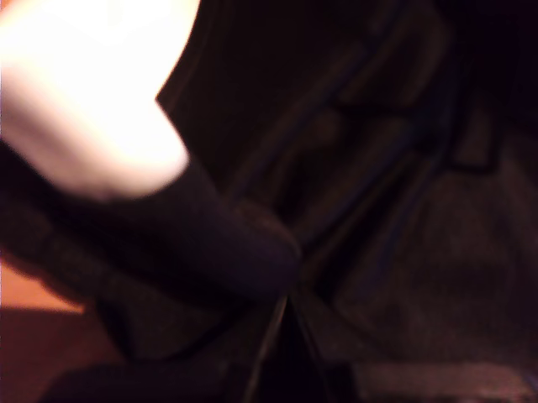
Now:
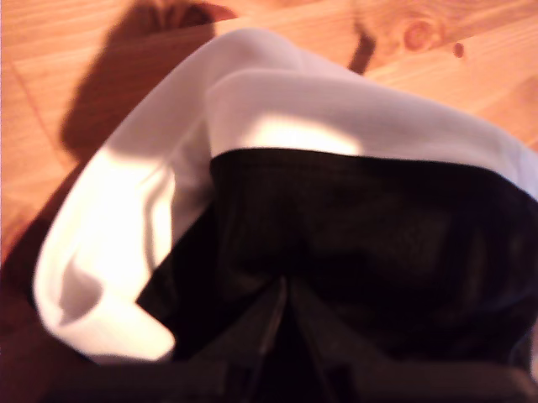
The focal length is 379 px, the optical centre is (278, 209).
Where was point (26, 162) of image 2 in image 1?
out of view
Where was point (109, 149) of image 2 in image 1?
out of view
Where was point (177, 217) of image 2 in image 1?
out of view
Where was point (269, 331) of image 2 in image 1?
on the gripper
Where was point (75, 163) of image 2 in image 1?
out of view
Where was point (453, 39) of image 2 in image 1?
out of view
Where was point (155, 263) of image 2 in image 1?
out of view
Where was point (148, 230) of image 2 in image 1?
out of view
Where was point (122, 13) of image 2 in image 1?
out of view
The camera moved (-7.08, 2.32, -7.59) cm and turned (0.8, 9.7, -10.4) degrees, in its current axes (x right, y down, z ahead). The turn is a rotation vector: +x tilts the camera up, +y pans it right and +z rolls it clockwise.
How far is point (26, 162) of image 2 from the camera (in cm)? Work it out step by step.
Match in image 1: out of view, so can't triangulate
Estimated depth ~ 14.9 cm
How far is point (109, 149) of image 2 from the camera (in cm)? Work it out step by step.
Match in image 1: out of view, so can't triangulate
Estimated depth ~ 15.0 cm
